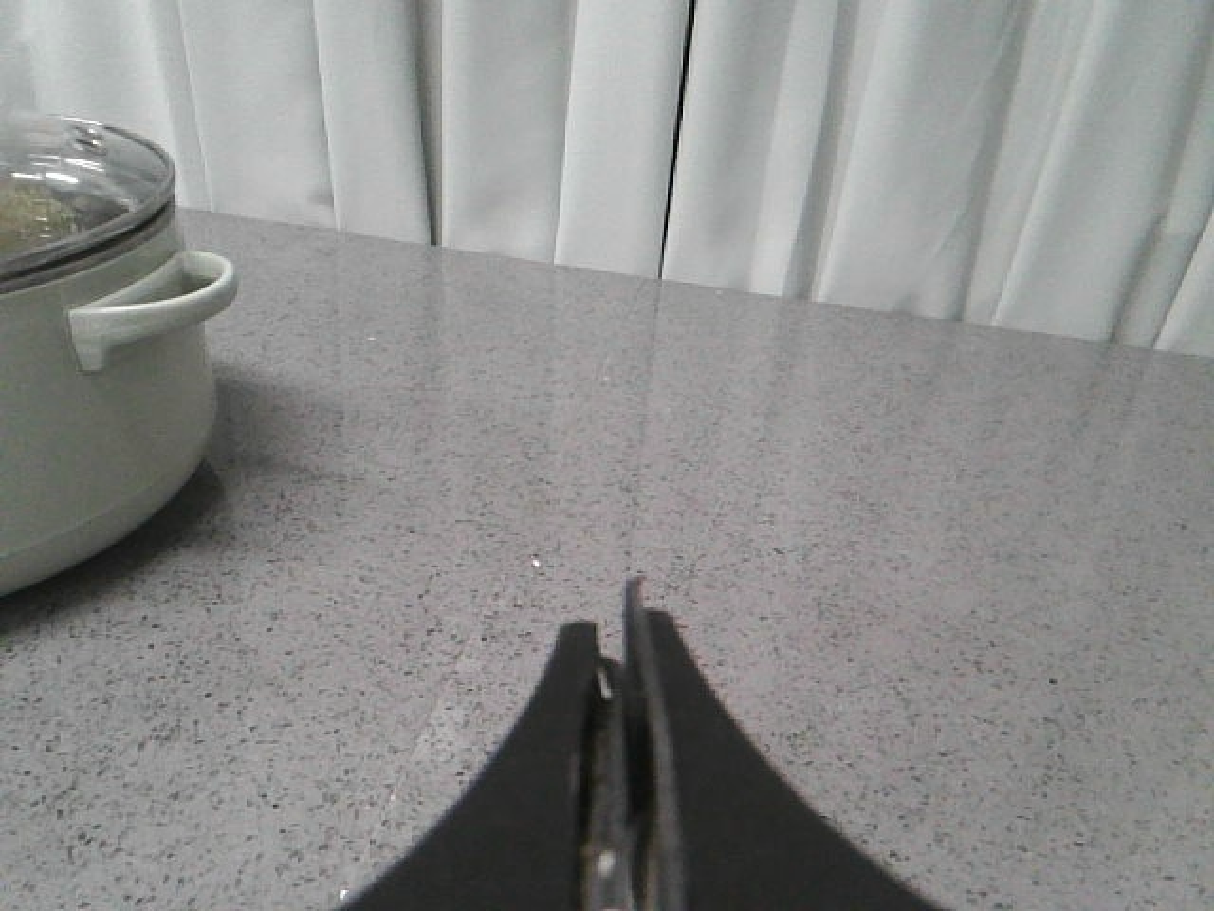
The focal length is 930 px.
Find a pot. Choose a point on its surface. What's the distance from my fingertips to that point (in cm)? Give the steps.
Where the fingertips would meet: pixel (624, 690), depth ≈ 11.7 cm
Pot: pixel (107, 388), depth ≈ 35.9 cm
Forward = object depth - fingertip depth = 35.9 - 11.7 = 24.2 cm
Right of the fingertips ≈ -19.1 cm
Down from the fingertips ≈ -4.9 cm
Straight-line distance = sqrt(forward^2 + right^2 + down^2) = sqrt(24.2^2 + (-19.1)^2 + (-4.9)^2) = 31.2 cm
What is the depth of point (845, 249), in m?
0.735
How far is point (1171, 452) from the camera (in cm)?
57.8
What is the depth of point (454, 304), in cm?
69.2
